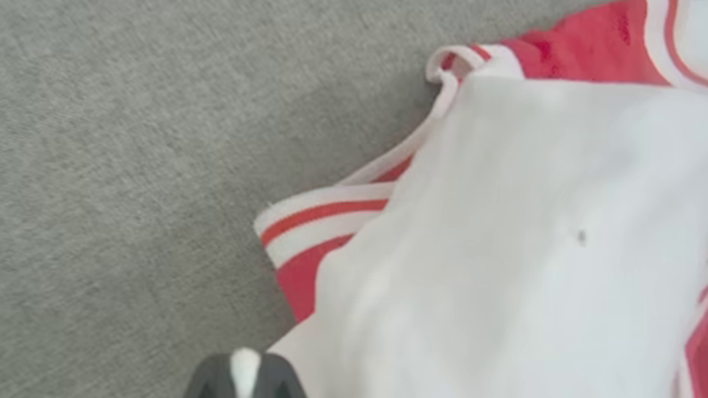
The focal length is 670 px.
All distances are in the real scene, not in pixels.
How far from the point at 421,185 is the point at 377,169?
5.7 cm

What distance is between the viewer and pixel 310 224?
158 millimetres

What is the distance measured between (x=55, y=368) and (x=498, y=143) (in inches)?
4.56

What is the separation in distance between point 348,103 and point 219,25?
0.142 feet

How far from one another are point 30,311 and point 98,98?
2.31 inches

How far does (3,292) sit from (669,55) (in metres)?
0.222

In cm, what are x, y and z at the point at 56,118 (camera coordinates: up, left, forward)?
(2.1, 7.7, 16.6)

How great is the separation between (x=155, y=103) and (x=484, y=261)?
0.100m

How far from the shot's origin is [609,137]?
0.142 metres

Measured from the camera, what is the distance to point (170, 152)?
176mm

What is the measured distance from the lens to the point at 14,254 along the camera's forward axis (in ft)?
0.510

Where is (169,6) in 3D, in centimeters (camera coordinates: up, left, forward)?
(5.4, 5.1, 18.5)

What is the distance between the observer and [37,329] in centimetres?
15.4

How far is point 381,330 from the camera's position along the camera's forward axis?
118 mm

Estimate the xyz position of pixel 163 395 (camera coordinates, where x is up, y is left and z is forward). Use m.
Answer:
(-0.051, 0.049, 0.164)

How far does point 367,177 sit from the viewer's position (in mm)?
195

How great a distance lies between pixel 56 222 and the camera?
0.161m

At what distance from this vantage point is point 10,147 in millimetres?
160
